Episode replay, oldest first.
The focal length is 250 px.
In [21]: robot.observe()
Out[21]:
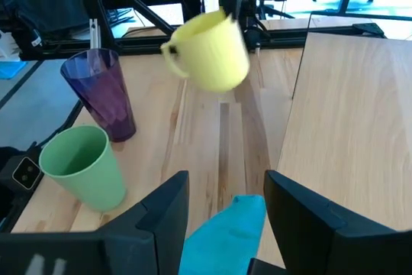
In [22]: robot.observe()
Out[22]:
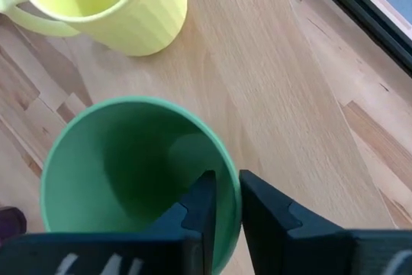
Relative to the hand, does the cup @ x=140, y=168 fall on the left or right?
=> Left
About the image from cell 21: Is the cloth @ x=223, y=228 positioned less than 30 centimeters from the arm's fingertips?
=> Yes
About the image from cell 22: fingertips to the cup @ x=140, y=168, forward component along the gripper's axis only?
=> 5.2 centimeters
